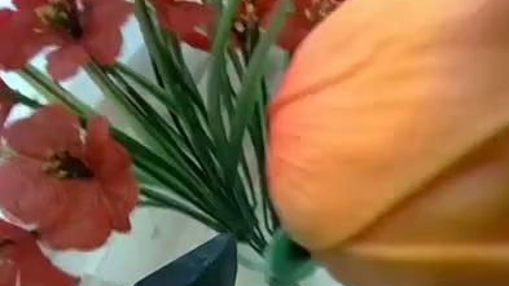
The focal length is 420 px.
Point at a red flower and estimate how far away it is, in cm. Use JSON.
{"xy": [65, 184], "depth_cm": 12.2}
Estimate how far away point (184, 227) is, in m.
0.36
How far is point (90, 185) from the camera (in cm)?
12.3
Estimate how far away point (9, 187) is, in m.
0.12
